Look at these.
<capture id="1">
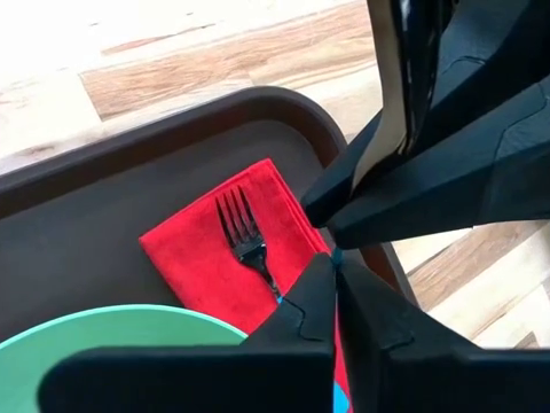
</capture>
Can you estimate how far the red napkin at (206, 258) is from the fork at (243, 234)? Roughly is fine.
32 millimetres
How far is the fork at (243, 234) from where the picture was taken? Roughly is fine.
288 millimetres
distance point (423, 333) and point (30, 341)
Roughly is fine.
237 millimetres
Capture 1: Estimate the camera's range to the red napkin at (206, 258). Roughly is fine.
280 millimetres
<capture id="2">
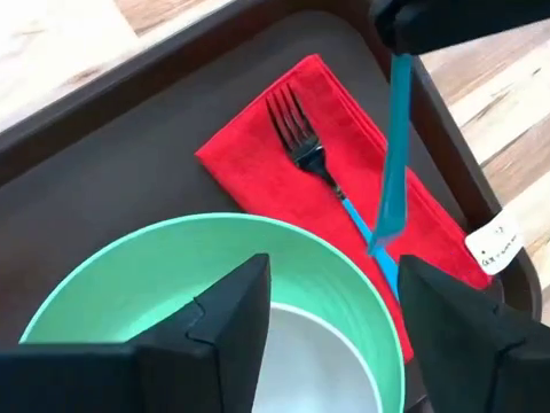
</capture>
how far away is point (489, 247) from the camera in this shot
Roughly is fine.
274 millimetres
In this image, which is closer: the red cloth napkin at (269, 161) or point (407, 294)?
point (407, 294)
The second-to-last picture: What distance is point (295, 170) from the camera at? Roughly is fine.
310 millimetres
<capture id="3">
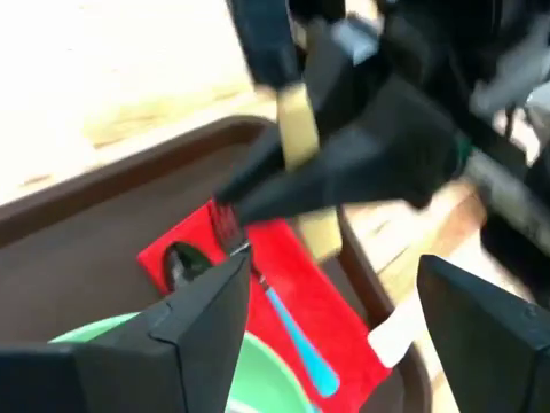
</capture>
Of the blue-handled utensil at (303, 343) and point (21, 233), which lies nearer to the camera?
point (21, 233)
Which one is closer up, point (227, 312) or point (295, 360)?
point (227, 312)
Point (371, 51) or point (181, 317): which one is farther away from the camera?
point (371, 51)
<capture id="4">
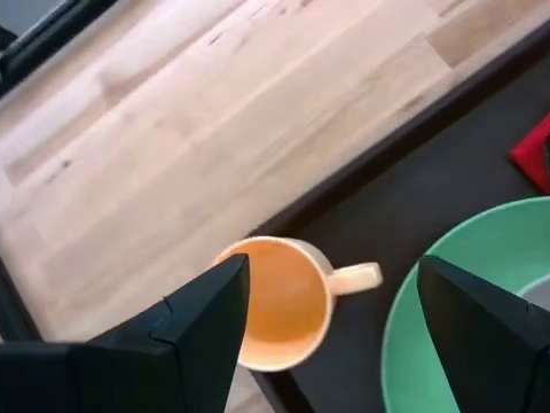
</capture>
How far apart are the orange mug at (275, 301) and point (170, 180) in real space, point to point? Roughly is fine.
176 millimetres
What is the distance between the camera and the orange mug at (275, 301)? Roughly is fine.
258 millimetres
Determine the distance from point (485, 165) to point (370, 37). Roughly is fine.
153 millimetres
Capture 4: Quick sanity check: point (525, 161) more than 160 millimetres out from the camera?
yep
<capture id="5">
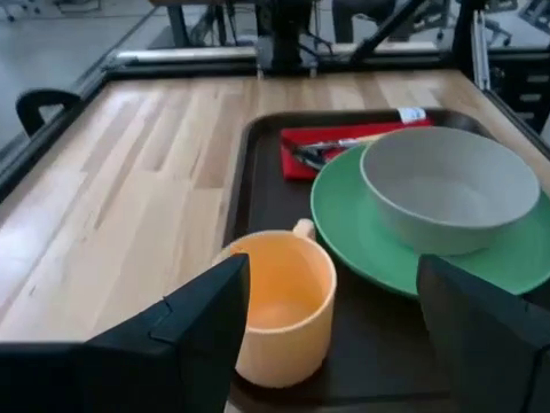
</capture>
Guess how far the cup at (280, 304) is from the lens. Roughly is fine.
323 millimetres
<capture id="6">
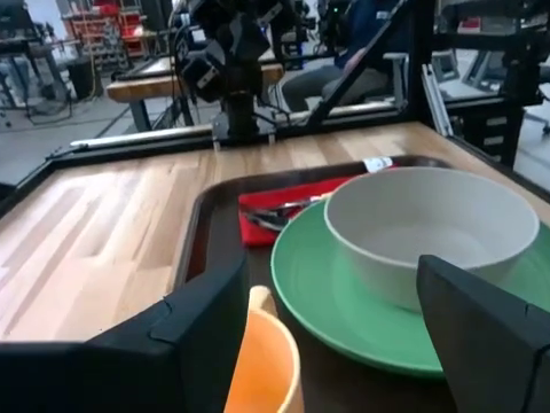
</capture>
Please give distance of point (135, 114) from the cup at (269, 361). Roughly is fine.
1680 millimetres
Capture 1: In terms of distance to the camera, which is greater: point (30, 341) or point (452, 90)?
point (30, 341)
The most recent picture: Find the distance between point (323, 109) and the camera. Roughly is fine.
731 millimetres
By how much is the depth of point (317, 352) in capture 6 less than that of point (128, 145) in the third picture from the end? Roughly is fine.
105 millimetres
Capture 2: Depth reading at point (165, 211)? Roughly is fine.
267 millimetres
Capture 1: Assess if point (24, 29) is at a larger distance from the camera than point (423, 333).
yep
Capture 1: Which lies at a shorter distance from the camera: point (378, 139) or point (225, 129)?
point (378, 139)
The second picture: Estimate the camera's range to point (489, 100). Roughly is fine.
300 millimetres
